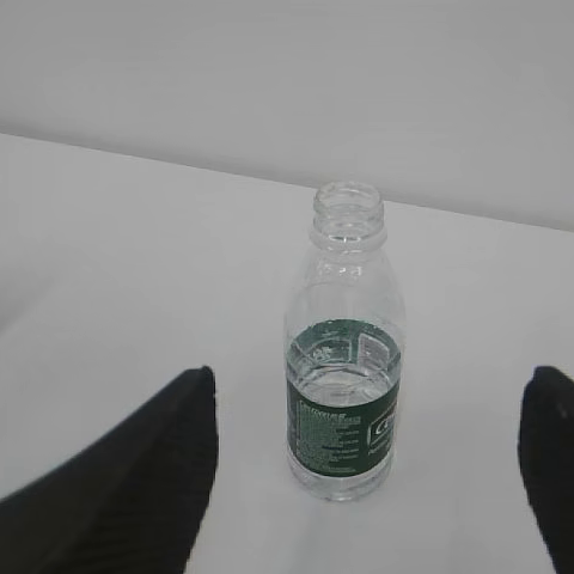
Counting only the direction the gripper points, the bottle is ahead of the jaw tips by 13 cm.
